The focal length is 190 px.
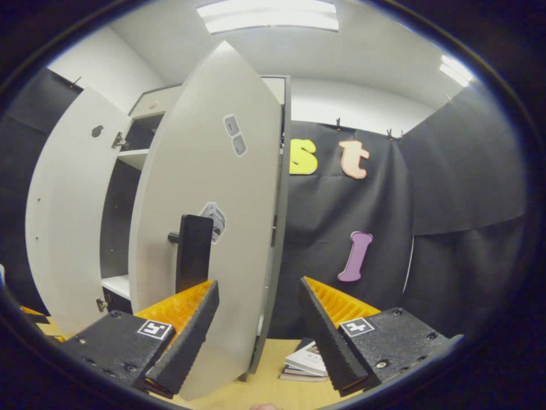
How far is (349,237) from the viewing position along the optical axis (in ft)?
3.43

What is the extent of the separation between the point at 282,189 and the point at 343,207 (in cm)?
80.8

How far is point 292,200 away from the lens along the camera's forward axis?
1.08 m

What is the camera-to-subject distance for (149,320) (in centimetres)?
5.8

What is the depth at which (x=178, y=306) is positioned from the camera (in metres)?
0.09

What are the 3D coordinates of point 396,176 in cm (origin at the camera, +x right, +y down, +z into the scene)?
(100.1, -26.3, 121.0)

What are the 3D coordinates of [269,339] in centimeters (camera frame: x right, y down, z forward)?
(1.1, 94.7, 84.9)

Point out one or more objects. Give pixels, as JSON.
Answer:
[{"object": "dark upright handle", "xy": [193, 253]}]

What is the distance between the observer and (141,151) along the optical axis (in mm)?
454

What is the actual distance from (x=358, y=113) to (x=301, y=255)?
1.69m

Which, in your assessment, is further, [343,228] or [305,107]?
[305,107]

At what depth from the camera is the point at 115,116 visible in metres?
0.39

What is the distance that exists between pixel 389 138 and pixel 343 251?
4.257 ft

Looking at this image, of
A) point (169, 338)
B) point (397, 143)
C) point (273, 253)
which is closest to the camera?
point (169, 338)

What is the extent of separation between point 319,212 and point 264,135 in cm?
78.0

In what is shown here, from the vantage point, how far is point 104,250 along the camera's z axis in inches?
16.50

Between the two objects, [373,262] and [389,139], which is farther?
[389,139]

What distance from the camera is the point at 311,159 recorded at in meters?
1.20
